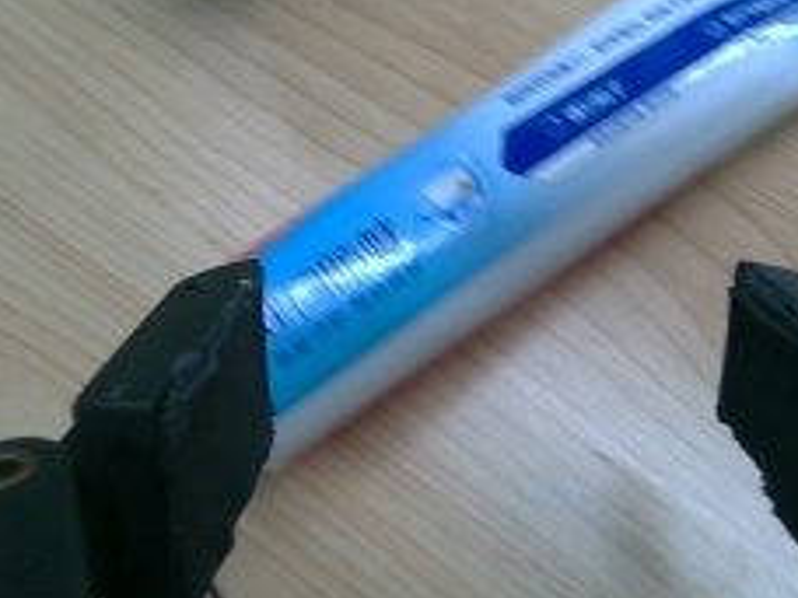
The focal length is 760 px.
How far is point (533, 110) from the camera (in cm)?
15.2
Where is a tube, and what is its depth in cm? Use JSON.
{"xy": [596, 127], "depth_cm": 15.1}
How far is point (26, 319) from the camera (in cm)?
17.8
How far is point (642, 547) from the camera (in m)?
0.141
